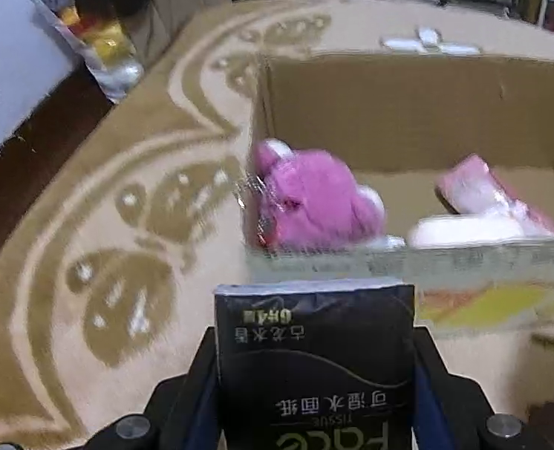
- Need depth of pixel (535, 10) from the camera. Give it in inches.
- 38.5 inches
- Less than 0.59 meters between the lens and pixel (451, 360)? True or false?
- true
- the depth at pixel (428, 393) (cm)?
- 8.9 centimeters
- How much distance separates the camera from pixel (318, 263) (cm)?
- 19.3 centimeters
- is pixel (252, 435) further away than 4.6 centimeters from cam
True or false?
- true
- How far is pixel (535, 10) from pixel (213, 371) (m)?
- 1.273 meters
